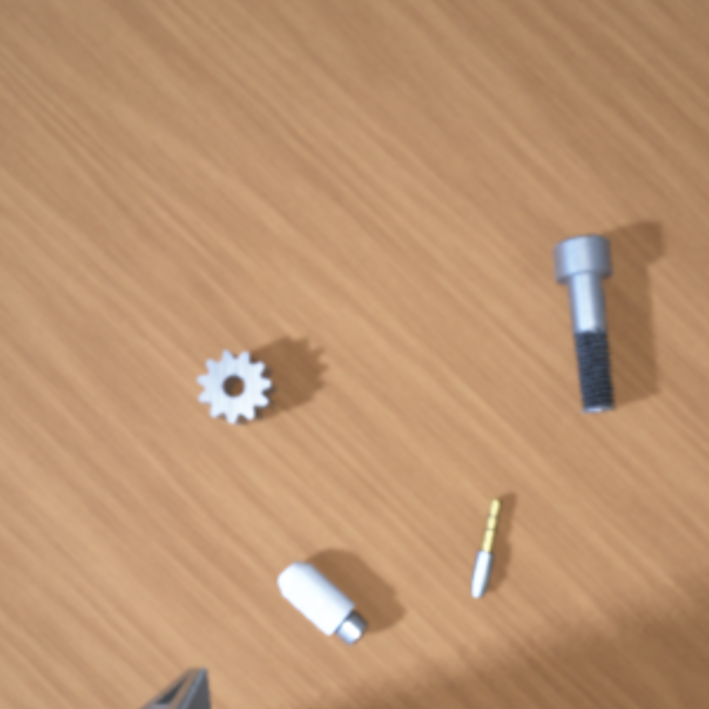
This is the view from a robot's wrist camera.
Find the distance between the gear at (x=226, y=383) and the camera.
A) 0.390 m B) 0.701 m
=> A) 0.390 m
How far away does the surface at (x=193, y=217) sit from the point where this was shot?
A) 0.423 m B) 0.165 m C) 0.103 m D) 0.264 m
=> A) 0.423 m
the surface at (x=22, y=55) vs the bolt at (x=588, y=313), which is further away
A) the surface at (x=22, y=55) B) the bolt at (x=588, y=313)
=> A) the surface at (x=22, y=55)
